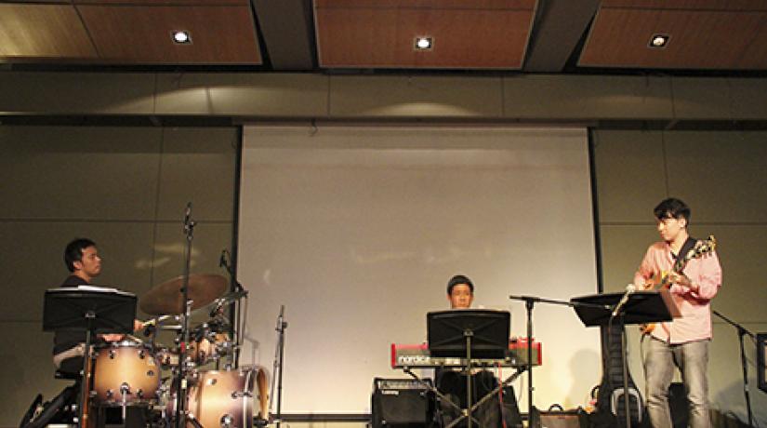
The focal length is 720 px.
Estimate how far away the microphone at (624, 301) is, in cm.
408.6
